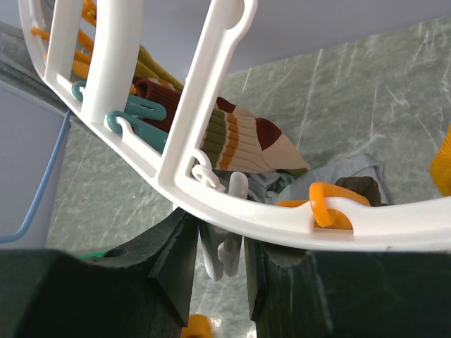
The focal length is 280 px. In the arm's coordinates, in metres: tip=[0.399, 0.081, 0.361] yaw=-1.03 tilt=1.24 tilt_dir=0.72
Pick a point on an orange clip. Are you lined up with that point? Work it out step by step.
Orange clip: pixel (329, 218)
Spot straight below the gripper: (220, 201)
Offset right in the image: about 0.063 m
Offset up in the image: about -0.019 m
Image right, in the arm's axes = (cos(yaw), sin(yaw)) = (cos(-1.03), sin(-1.03)) = (0.515, -0.857)
Image up, in the arm's axes = (-sin(yaw), cos(yaw)) = (0.857, 0.515)
Move = offset right * image right + offset up * image up = 0.063 * (0.515, -0.857) + (-0.019) * (0.857, 0.515) = (0.016, -0.064) m
Target = tip + move = (0.399, 0.081) + (0.016, -0.064) = (0.415, 0.017) m
Length of the move = sqrt(0.016^2 + (-0.064)^2) = 0.066 m
Lined up (within 0.02 m)? 0.066 >= 0.02, so no
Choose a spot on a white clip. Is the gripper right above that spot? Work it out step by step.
White clip: pixel (221, 244)
Spot straight below the gripper: (220, 201)
Offset right in the image: about 0.008 m
Offset up in the image: about -0.023 m
Image right, in the arm's axes = (cos(yaw), sin(yaw)) = (cos(-1.03), sin(-1.03)) = (0.515, -0.857)
Image up, in the arm's axes = (-sin(yaw), cos(yaw)) = (0.857, 0.515)
Move = offset right * image right + offset up * image up = 0.008 * (0.515, -0.857) + (-0.023) * (0.857, 0.515) = (-0.016, -0.019) m
Target = tip + move = (0.399, 0.081) + (-0.016, -0.019) = (0.383, 0.062) m
Length of the move = sqrt((-0.016)^2 + (-0.019)^2) = 0.025 m
Lined up (within 0.02 m)? 0.025 >= 0.02, so no
